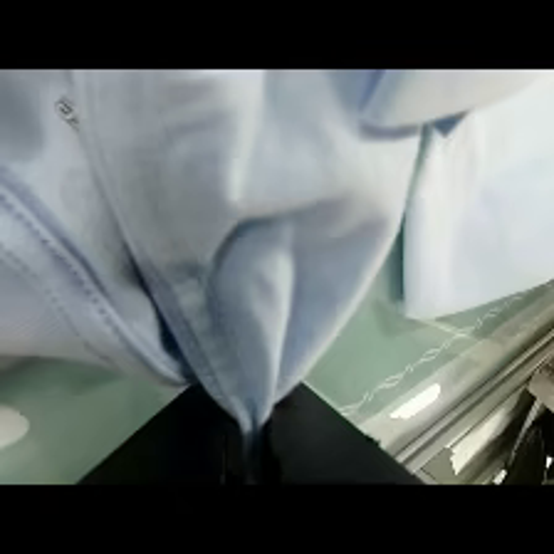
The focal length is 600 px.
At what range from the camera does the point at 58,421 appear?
153 millimetres

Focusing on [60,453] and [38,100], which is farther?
[60,453]

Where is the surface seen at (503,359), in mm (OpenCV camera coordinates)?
(178, 53, 432)

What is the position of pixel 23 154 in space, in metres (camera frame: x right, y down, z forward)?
(-0.046, -0.026, 0.117)

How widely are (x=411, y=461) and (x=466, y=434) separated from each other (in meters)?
0.09

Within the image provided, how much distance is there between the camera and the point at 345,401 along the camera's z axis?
273 millimetres

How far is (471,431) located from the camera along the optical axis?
434 millimetres

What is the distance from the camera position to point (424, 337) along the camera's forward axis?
30.5cm

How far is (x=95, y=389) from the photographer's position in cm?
15.6

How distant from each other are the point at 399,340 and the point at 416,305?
28mm

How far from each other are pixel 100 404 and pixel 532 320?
1.218ft

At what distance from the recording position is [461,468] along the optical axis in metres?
0.48

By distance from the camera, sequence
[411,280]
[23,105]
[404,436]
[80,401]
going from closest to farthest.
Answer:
[23,105] < [80,401] < [411,280] < [404,436]

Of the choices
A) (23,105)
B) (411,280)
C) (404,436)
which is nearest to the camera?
(23,105)

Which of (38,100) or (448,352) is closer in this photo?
(38,100)

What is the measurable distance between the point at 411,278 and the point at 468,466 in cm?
31.4

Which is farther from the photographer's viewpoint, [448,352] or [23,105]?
[448,352]

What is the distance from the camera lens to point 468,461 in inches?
19.25

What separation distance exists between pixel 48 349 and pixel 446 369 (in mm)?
272

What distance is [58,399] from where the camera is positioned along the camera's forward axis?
0.489 feet

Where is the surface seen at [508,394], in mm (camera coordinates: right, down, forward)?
(196, 84, 464)

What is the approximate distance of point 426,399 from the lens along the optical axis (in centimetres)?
35.4

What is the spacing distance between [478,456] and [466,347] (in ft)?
0.63
